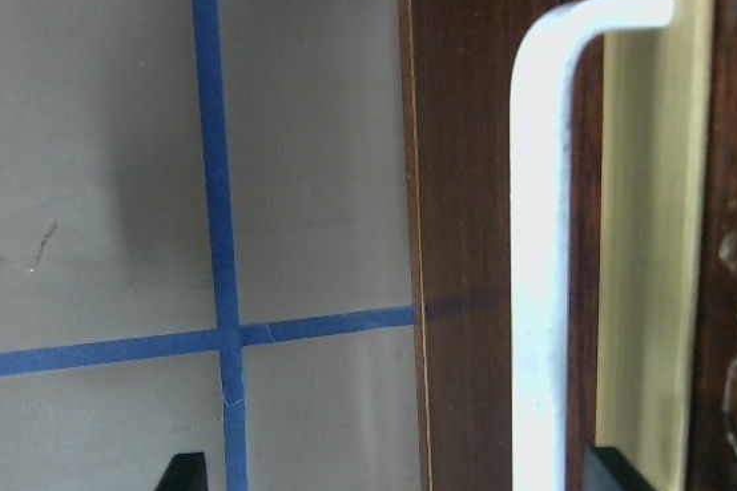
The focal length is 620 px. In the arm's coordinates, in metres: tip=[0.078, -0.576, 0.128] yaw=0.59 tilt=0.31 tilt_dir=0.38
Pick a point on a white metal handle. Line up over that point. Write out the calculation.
White metal handle: at (554, 43)
Going straight down, the gripper lands at: (284, 319)
Error right in the picture ≈ 0.025 m
Error up in the picture ≈ 0.101 m
Picture right, in the arm's axes = (cos(yaw), sin(yaw)) = (cos(0.59), sin(0.59)) = (0.831, 0.556)
Picture up, in the arm's axes = (-sin(yaw), cos(yaw)) = (-0.556, 0.831)
Move = error right × picture right + error up × picture up = 0.025 × (0.831, 0.556) + 0.101 × (-0.556, 0.831) = (-0.035, 0.098) m
Goal = tip + move = (0.078, -0.576) + (-0.035, 0.098) = (0.043, -0.478) m
Distance to move = √((-0.035)² + 0.098²) = 0.104 m
Already lined up (within 0.02 m)? 0.104 ≥ 0.02, so no
